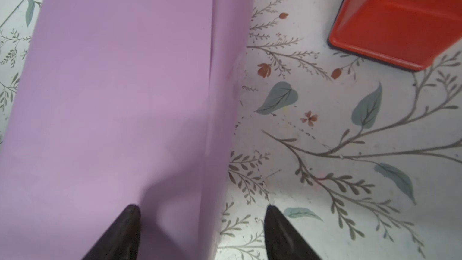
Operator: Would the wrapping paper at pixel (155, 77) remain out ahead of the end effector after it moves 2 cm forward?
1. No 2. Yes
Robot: 2.
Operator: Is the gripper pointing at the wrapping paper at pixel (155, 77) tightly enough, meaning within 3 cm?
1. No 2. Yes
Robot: 1.
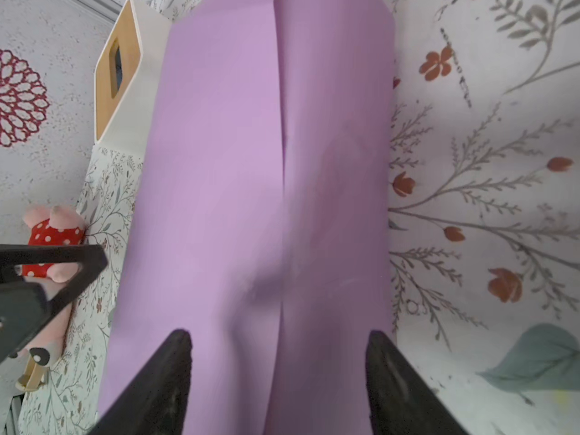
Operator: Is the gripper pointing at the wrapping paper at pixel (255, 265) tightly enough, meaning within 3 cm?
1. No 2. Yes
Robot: 2.
